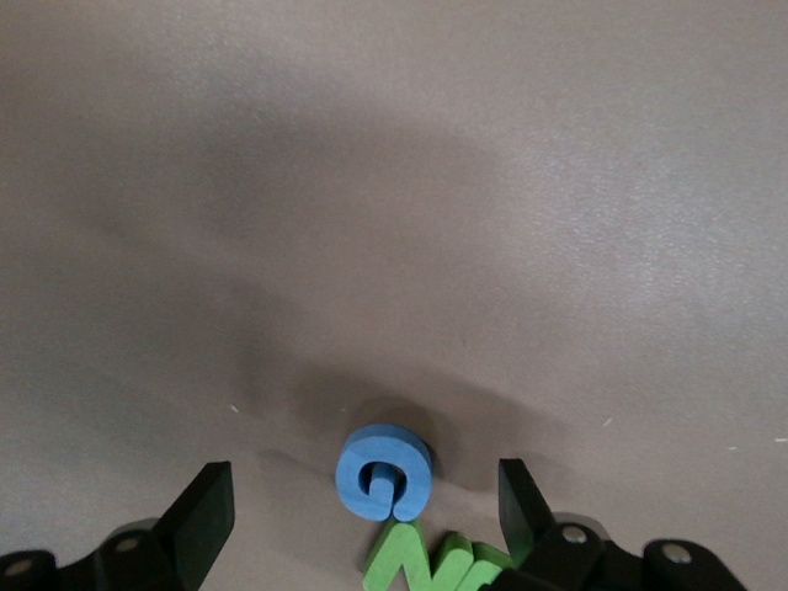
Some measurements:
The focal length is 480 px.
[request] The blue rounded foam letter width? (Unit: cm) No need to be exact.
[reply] 3 cm
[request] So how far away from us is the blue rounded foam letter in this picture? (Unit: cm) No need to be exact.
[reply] 16 cm
